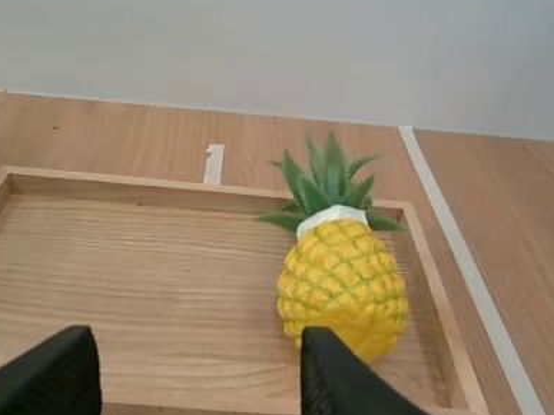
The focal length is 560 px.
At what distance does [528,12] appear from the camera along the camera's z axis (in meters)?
0.449

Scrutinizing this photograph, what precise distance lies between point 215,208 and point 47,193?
0.105 metres

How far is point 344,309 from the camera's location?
0.233m

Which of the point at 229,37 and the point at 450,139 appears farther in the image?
the point at 450,139

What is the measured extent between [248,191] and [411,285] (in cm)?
11.5

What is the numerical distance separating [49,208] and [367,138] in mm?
266

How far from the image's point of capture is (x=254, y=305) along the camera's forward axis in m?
0.296

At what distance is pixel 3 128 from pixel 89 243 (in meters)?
0.167

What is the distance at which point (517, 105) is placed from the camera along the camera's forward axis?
497 mm

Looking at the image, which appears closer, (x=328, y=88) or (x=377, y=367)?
(x=377, y=367)

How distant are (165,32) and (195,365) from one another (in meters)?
0.291

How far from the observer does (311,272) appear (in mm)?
243

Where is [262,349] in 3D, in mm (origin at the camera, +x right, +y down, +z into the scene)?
(-7, 70, 274)

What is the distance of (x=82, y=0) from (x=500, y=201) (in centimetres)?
36.0

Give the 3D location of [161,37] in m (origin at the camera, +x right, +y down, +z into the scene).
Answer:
(-0.095, -0.139, 0.450)

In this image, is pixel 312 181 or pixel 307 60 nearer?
pixel 312 181

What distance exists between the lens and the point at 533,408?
27.1cm

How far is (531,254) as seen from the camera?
1.224ft

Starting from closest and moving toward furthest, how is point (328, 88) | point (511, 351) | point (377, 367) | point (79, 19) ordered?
point (377, 367)
point (511, 351)
point (79, 19)
point (328, 88)

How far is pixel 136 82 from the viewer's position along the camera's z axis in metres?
0.470

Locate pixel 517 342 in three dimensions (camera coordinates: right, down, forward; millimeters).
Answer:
(131, 74, 305)

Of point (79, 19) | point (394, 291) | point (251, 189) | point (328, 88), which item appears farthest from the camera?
point (328, 88)

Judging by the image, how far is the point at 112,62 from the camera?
460mm
